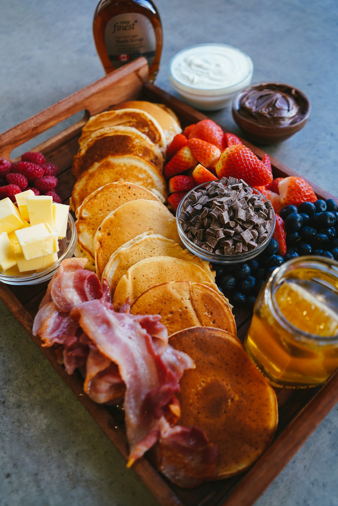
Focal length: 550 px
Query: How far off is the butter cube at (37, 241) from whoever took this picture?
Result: about 0.421m
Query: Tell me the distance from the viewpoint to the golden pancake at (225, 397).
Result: about 0.392m
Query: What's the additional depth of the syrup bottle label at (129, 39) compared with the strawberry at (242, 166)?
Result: about 0.101m
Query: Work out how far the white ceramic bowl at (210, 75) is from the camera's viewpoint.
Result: about 0.590m
